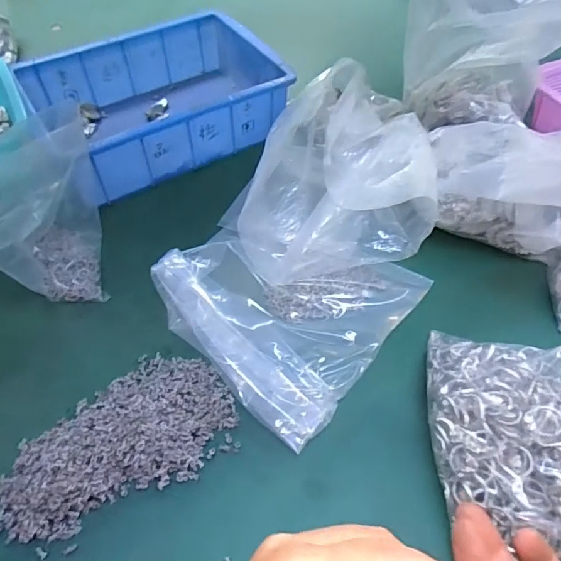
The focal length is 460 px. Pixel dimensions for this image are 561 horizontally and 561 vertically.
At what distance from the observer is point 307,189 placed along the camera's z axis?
500 millimetres

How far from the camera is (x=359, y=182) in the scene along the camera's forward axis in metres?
0.455

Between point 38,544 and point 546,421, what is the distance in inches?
14.79

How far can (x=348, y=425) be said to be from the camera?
15.02 inches

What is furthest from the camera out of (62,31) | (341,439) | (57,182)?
(62,31)

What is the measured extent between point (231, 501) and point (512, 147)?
372mm

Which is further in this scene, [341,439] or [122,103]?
[122,103]

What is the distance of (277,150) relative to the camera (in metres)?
0.505

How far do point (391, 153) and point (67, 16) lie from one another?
2.121 ft

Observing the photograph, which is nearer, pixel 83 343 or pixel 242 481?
pixel 242 481

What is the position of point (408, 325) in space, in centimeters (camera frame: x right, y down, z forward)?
(11.9, 4.1, 43.3)

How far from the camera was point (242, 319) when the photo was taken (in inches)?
16.58

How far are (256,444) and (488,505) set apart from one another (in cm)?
17.0

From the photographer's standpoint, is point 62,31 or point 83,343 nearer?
point 83,343

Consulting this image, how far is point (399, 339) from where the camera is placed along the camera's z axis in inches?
16.73

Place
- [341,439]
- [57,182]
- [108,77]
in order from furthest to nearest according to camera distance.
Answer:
1. [108,77]
2. [57,182]
3. [341,439]

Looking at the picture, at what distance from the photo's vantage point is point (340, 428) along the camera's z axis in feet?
1.242

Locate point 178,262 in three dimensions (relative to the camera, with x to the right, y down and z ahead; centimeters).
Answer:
(-9.0, -1.6, 40.7)

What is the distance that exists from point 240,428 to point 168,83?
20.05 inches

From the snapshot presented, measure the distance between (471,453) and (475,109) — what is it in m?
0.369

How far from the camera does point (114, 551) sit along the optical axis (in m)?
0.332

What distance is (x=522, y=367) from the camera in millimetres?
364

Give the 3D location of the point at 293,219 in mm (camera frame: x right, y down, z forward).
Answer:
(13, -64, 485)
